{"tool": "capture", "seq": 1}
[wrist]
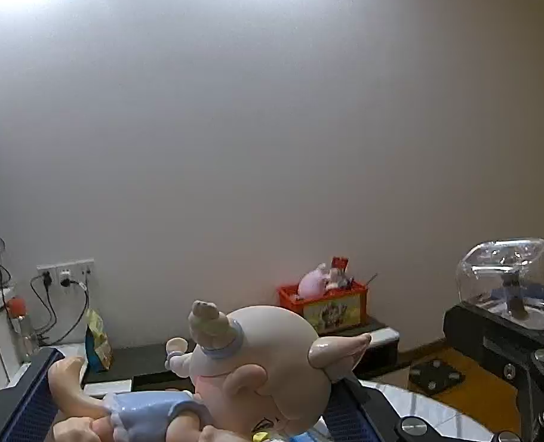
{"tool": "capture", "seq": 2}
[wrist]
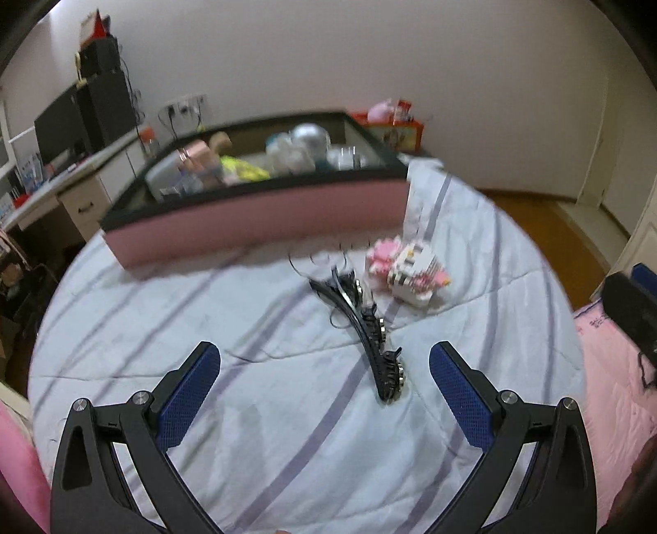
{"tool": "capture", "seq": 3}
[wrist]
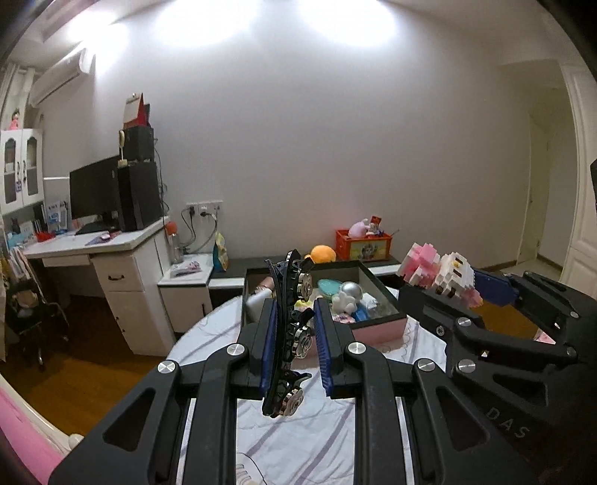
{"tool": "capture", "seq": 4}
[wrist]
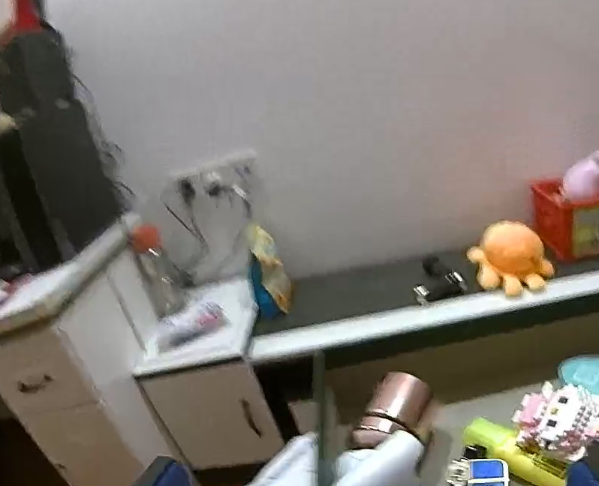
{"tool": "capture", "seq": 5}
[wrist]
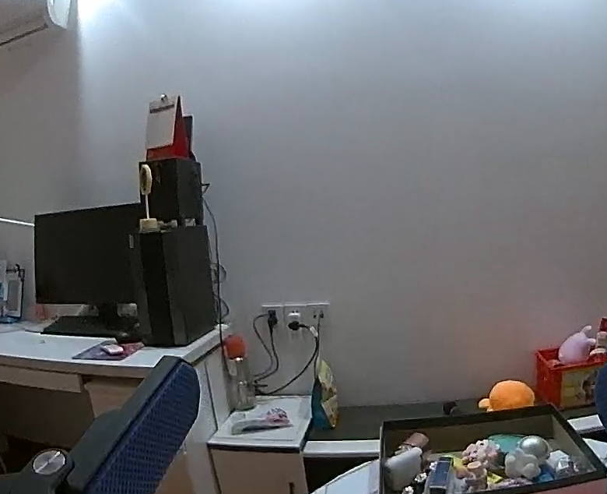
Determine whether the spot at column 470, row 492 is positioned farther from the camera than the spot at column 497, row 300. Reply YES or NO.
NO.
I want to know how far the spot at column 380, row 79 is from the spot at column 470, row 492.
~1.45 m.
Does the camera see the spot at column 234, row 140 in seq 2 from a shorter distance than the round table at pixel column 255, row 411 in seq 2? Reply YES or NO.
NO.
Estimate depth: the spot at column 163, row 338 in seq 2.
~0.14 m.
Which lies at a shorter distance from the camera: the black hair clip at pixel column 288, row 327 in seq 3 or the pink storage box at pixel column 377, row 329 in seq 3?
The black hair clip.
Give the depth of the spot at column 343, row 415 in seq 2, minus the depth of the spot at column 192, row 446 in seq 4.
-1.02 m.
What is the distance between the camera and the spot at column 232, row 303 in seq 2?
~0.17 m.
